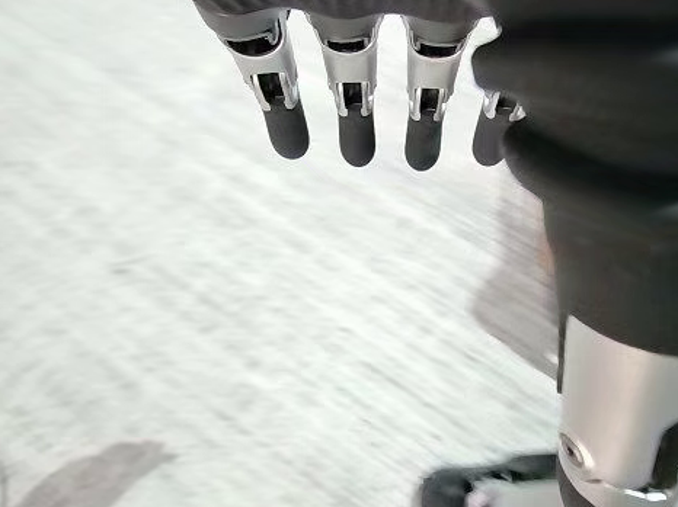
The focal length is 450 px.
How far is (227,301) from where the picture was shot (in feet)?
1.772

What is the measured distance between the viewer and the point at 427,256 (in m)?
0.547

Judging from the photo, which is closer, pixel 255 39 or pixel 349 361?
pixel 255 39

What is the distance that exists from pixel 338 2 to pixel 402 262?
47.6 cm

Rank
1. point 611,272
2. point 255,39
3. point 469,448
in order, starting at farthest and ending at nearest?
point 469,448
point 255,39
point 611,272

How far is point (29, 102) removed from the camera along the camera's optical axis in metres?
0.654

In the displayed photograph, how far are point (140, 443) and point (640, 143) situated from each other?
546 millimetres

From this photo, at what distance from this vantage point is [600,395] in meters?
0.073

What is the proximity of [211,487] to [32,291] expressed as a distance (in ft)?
1.014

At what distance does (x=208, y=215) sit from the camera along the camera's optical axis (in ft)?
1.907

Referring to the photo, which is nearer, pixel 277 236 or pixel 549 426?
pixel 549 426

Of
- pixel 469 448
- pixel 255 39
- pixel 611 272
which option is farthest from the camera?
pixel 469 448

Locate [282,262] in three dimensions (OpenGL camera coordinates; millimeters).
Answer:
(-66, -11, -554)

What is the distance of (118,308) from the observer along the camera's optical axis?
0.544 metres

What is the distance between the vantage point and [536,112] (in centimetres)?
5.9

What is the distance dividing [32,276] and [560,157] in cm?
63.7

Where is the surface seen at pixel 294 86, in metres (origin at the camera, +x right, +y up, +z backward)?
(-0.014, 0.055, -0.149)

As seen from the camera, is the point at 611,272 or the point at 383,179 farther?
the point at 383,179

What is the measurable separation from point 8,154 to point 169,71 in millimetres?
231

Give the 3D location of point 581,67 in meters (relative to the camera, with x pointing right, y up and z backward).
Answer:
(0.028, 0.021, -0.049)

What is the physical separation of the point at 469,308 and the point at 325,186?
241mm

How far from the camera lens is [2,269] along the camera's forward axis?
57.0 centimetres

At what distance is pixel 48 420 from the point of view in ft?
1.656
